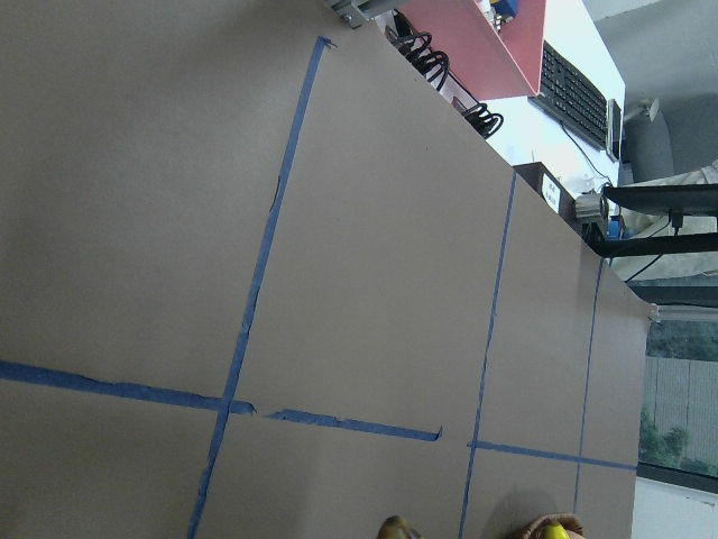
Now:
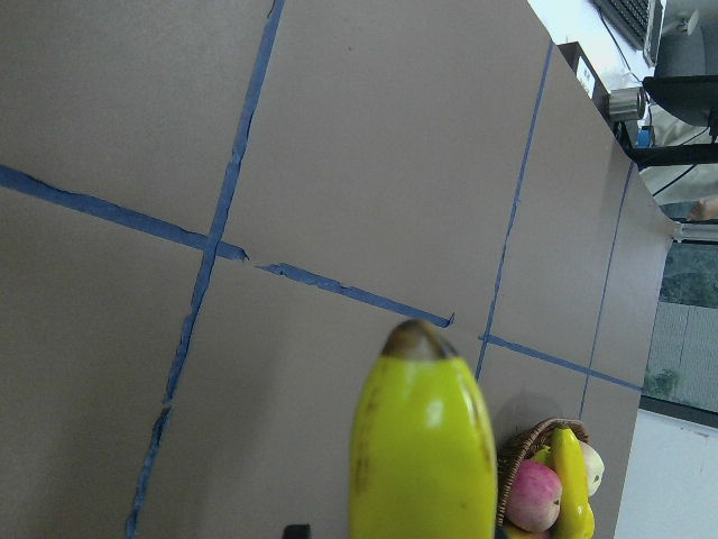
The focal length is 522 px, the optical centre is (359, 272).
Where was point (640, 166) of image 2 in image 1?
[611, 258]
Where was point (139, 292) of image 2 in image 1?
[166, 456]
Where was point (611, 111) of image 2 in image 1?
[578, 215]
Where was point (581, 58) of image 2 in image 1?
[545, 175]
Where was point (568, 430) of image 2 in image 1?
[559, 527]
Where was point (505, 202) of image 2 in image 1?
[482, 318]
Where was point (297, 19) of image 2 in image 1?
[293, 206]
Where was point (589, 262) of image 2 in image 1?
[569, 356]
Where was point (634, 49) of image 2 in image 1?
[597, 150]
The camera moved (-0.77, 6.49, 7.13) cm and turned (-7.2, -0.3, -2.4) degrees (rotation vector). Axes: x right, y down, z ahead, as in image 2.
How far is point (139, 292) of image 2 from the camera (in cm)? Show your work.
Same point in image 1: (166, 456)
Lens distortion: small
Corrected for the turn = (166, 456) rotated by (7.2, 0.3, 2.4) degrees = (170, 377)
Disparity in y = 377 - 292 = 85 px
Pixels from centre = 377 - 272 = 105 px
Depth = (focal length · move down - pixels from centre · move ahead) / disparity = (522 · 6.49 - 105 · 7.13) / 85 = (3387.78 - 748.65) / 85 = 2639.13 / 85 = 31.0 cm
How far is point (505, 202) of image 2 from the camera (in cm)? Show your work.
Same point in image 1: (482, 318)
Lens distortion: small
Corrected for the turn = (482, 318) rotated by (7.2, 0.3, 2.4) degrees = (484, 257)
Disparity in y = 257 - 202 = 55 px
Pixels from centre = 257 - 272 = -15 px
Depth = (focal length · move down - pixels from centre · move ahead) / disparity = (522 · 6.49 - (-15) · 7.13) / 55 = (3387.78 - (-106.95)) / 55 = 3494.73 / 55 = 63.5 cm
